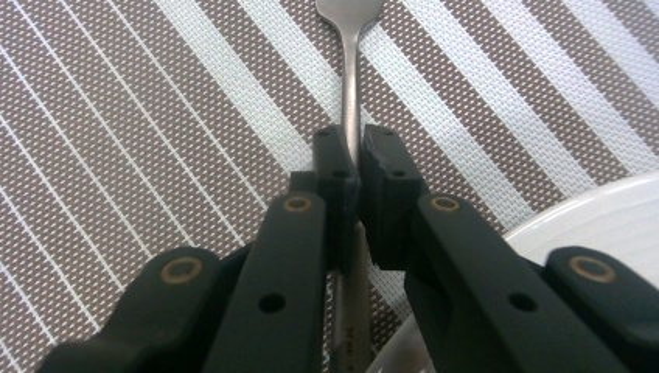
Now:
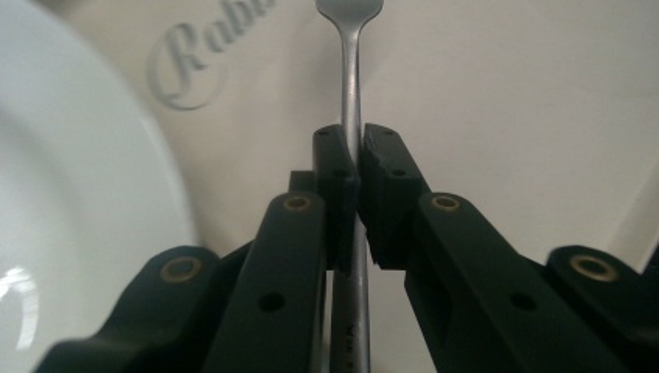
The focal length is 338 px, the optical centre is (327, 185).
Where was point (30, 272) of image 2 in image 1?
out of view
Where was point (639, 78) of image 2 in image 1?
out of view
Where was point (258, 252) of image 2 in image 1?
on the gripper
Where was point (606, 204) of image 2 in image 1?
out of view
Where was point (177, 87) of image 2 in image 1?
out of view
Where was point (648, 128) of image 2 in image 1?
out of view
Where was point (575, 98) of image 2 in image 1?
out of view
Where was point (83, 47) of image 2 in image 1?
out of view
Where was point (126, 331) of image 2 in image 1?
on the gripper
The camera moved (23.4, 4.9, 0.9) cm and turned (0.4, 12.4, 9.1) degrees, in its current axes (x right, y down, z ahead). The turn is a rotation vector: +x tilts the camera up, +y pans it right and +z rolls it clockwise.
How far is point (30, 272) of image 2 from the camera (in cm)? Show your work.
Match in image 1: out of view, so can't triangulate
Depth by eye: about 11.2 cm
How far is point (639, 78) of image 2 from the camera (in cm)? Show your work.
Match in image 1: out of view, so can't triangulate
Depth by eye: about 18.6 cm
